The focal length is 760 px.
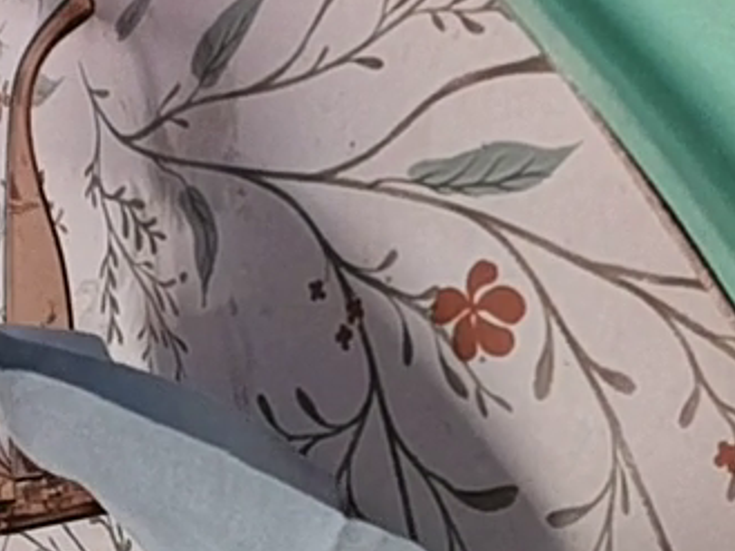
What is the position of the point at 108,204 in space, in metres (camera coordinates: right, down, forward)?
(-0.066, -0.019, 0.188)

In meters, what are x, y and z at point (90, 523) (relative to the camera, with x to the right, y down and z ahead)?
(-0.076, 0.065, 0.188)

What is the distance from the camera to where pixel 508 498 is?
106mm

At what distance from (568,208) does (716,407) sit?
0.111 feet

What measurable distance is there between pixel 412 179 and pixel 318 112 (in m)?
0.03

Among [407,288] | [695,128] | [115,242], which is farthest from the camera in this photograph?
[115,242]

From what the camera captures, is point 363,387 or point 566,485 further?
point 363,387

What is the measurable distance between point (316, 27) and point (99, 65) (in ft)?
0.29

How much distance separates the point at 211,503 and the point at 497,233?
57 millimetres

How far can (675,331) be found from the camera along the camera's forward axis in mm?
92

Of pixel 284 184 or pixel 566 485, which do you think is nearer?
pixel 566 485

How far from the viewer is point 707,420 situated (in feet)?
0.29

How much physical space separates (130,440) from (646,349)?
72mm

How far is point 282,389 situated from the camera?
0.458 feet

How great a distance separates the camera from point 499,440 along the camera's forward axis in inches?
4.25

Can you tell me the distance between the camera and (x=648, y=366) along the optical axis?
3.69 inches

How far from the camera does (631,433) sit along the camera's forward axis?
9.4cm

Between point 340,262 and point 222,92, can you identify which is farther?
point 222,92

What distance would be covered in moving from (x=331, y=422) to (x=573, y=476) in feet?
0.15

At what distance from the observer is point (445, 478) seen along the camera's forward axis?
11.4 cm

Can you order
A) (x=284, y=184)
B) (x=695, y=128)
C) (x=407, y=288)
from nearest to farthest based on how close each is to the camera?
(x=695, y=128)
(x=407, y=288)
(x=284, y=184)

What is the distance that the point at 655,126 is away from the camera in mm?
84

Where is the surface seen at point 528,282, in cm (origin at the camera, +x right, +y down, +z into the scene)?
(2.3, 0.1, 10.7)
